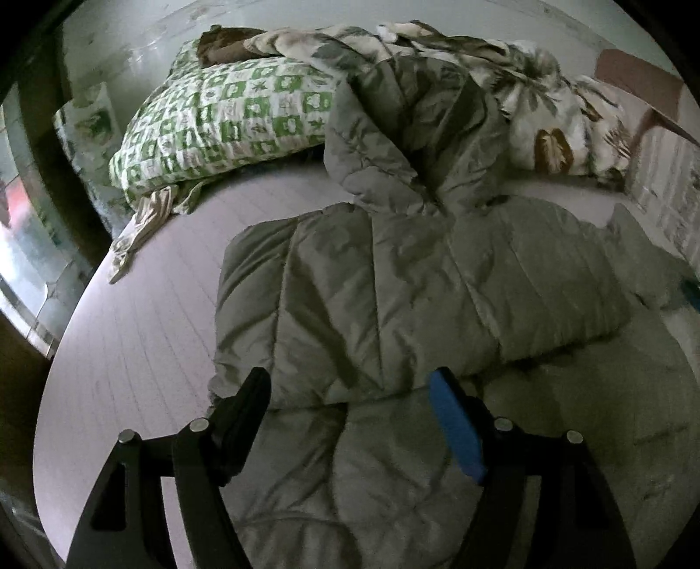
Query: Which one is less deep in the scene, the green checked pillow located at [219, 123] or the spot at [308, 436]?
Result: spot at [308, 436]
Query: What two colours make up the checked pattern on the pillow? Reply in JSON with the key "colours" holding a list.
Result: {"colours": ["green", "white"]}
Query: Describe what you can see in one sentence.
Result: A padded, hooded coat lies partly folded on a pale striped surface in front of my two gripper fingers, with a checked pillow and a patterned blanket behind it.
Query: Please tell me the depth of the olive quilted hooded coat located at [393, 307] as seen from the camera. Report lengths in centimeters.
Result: 18.3
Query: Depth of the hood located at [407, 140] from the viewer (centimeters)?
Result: 35.4
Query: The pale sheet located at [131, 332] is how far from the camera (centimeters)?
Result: 27.1
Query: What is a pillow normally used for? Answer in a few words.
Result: Resting your head on
